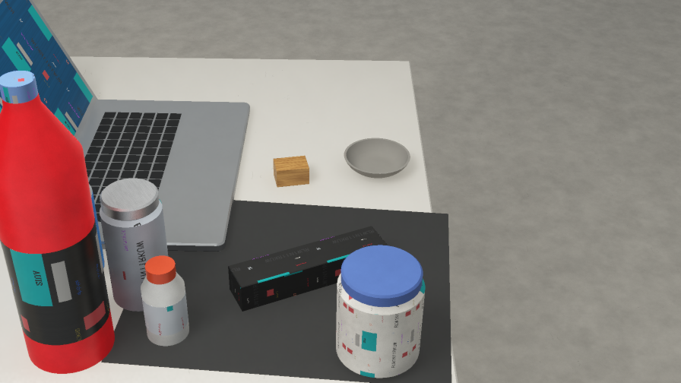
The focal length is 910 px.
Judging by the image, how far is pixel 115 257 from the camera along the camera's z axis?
948mm

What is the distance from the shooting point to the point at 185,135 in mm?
1273

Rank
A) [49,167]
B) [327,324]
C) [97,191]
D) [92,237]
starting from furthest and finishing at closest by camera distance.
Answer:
1. [97,191]
2. [327,324]
3. [92,237]
4. [49,167]

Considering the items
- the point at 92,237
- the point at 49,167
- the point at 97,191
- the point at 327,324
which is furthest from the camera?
the point at 97,191

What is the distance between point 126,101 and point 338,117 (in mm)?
316

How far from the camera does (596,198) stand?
2.61 metres

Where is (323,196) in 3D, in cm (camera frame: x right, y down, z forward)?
(-2.2, 0.6, 117.9)

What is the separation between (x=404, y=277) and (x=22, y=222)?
35.6 centimetres

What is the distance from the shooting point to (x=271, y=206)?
1.16 metres

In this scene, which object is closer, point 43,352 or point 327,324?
point 43,352

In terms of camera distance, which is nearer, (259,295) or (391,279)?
(391,279)

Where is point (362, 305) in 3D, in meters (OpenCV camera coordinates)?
(0.021, 0.108, 0.868)

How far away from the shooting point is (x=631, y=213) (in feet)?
8.37

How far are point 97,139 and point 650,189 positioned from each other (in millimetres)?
1863

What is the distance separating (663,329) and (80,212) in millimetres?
1700

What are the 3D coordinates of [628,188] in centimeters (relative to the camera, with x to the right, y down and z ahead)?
(84.1, -0.8, 265.1)

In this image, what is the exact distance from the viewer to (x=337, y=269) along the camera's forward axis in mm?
1026

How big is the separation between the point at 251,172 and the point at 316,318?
0.30 m

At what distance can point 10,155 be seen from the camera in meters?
0.78

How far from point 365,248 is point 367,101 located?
1.684ft

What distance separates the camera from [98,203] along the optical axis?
1137 mm

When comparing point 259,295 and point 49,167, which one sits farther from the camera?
point 259,295

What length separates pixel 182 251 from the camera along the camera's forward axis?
1.08 meters
